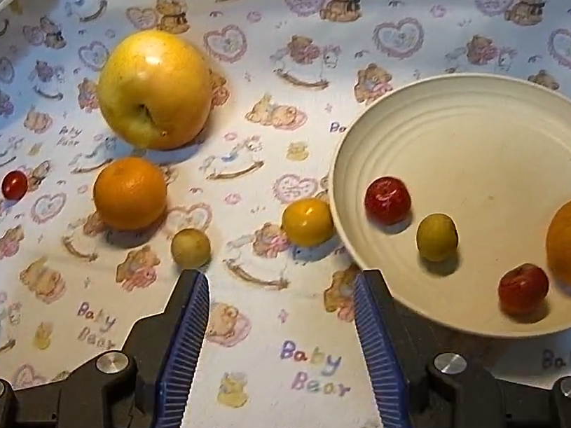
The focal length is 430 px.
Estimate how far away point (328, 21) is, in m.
0.292
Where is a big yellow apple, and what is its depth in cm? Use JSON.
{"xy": [154, 88], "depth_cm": 28.0}
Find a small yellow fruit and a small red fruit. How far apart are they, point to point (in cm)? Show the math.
Small yellow fruit: pixel (307, 222), depth: about 23.1 cm
Small red fruit: pixel (15, 183), depth: about 32.0 cm
Difference in the image plane: about 24.4 cm
Depth difference = 32.0 - 23.1 = 8.9 cm
Straight-line distance = sqrt(difference in the image plane^2 + depth difference^2) = sqrt(24.4^2 + 8.9^2) = 26.0 cm
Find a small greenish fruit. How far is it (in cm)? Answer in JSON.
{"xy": [189, 247], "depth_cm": 23.7}
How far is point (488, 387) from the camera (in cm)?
6.8
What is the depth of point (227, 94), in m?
0.350
